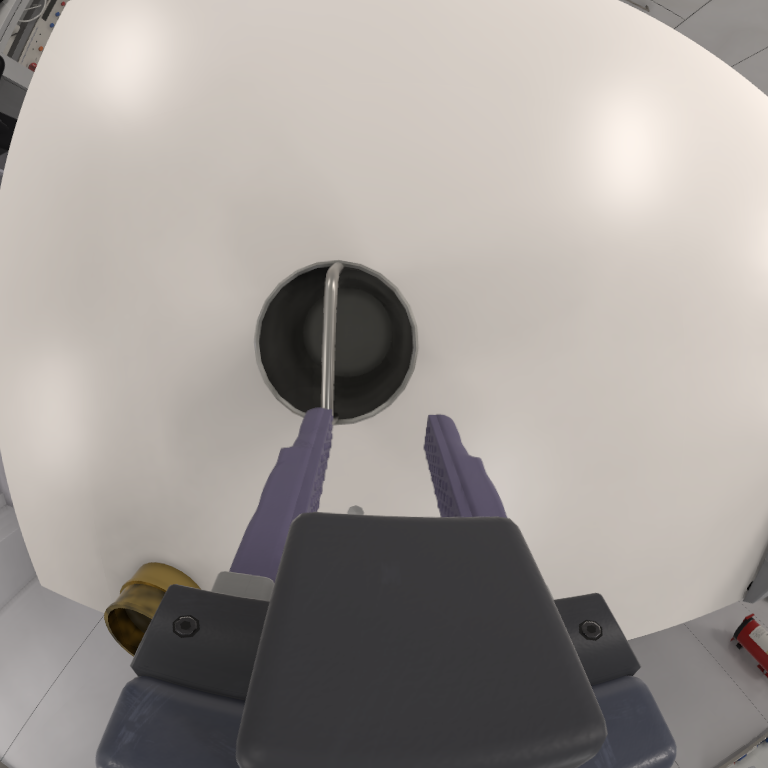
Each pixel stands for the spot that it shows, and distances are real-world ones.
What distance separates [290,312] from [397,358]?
0.262 ft

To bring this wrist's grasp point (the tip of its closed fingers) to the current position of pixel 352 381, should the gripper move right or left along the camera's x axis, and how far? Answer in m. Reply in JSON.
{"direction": "left", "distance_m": 0.023}

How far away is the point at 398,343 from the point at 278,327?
3.31 inches

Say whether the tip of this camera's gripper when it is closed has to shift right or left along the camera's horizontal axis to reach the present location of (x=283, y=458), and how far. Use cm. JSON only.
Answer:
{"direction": "left", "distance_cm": 3.1}

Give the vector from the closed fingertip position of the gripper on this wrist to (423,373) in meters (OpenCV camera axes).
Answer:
(0.036, -0.029, 0.156)

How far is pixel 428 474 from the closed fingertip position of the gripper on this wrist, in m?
0.19

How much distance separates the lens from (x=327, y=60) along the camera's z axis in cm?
26.4

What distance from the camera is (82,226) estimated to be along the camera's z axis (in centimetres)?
28.3

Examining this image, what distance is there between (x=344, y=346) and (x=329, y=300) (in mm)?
144

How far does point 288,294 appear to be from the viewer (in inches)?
8.72

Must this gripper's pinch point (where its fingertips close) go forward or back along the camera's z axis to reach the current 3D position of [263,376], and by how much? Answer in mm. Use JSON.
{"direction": "forward", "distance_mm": 41}

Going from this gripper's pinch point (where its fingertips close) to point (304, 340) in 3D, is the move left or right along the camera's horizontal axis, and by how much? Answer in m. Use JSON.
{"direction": "left", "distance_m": 0.064}

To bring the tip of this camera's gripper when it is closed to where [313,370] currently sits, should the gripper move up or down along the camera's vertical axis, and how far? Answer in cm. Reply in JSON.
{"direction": "up", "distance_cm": 3.0}

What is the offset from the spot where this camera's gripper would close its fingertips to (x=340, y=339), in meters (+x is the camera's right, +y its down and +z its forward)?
(-0.034, -0.056, 0.145)

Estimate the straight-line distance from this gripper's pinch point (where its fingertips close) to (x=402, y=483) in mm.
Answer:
190

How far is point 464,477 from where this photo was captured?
0.382 feet

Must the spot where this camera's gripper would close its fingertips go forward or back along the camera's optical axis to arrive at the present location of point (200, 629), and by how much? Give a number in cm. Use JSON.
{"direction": "back", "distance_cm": 12.1}

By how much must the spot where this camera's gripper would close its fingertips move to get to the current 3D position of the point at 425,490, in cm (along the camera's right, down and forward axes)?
(4.1, 7.9, 17.7)

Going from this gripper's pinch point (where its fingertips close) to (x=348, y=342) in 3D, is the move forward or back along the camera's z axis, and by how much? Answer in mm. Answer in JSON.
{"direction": "forward", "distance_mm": 146}

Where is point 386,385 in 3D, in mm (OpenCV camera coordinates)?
(2, 1, 242)
